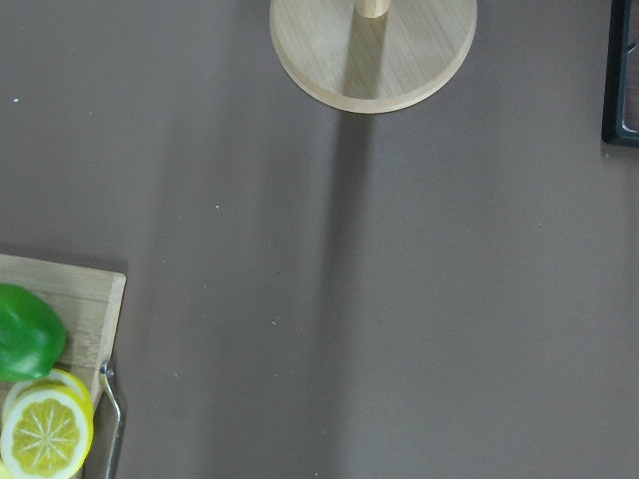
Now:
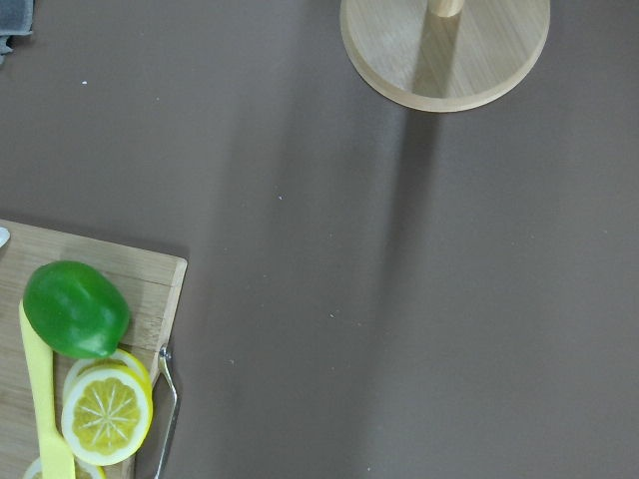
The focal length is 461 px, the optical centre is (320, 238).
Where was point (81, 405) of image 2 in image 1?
[20, 428]
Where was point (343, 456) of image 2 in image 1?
[291, 462]
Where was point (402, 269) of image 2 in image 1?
[342, 272]
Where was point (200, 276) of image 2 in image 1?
[140, 290]
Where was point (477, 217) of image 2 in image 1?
[413, 216]
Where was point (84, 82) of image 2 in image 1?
[16, 99]
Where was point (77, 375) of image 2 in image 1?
[16, 398]
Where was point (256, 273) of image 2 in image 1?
[196, 284]
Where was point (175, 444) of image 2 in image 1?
[122, 461]
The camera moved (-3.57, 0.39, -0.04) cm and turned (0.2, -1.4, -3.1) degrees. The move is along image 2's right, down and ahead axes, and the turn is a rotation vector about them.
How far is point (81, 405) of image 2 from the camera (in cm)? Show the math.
Match in image 1: (20, 428)
Lens distortion: small
Without the rotation = (20, 428) rotated by (-0.2, 1.4, 3.1) degrees = (26, 411)
Disparity in x = 26 − 81 = -55 px
Pixels from centre = 26 − 320 = -294 px
Depth = (focal length × move right − pixels from centre × move ahead) / disparity = (461 × (-3.57) − (-294) × (-0.04)) / (-55) = (-1645.77 − 11.76) / (-55) = -1657.53 / (-55) = 30.1 cm
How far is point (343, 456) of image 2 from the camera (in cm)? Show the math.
Match in image 1: (291, 462)
Lens distortion: small
Without the rotation = (291, 462) rotated by (-0.2, 1.4, 3.1) degrees = (290, 462)
Disparity in x = 290 − 343 = -53 px
Pixels from centre = 290 − 320 = -30 px
Depth = (focal length × move right − pixels from centre × move ahead) / disparity = (461 × (-3.57) − (-30) × (-0.04)) / (-53) = (-1645.77 − 1.2) / (-53) = -1646.97 / (-53) = 31.1 cm
